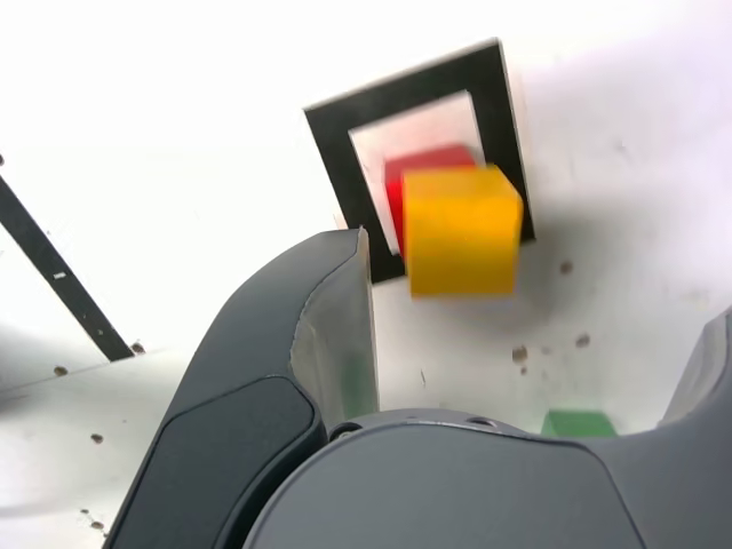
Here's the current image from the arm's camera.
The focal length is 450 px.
Let's figure out how wide the yellow cube is.
Answer: roughly 4.2 cm
